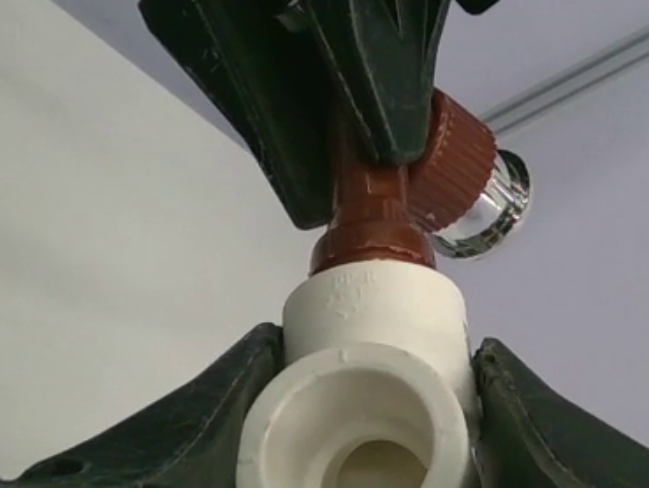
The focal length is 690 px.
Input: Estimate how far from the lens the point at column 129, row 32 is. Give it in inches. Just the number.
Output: 29.6
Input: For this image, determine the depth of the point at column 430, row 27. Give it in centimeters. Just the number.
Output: 17.7
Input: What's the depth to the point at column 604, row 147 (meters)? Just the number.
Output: 0.792
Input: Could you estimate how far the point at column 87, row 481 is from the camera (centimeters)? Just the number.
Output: 7.1
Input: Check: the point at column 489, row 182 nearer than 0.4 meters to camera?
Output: Yep
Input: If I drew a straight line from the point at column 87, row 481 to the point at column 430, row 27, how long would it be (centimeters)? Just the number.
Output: 14.2
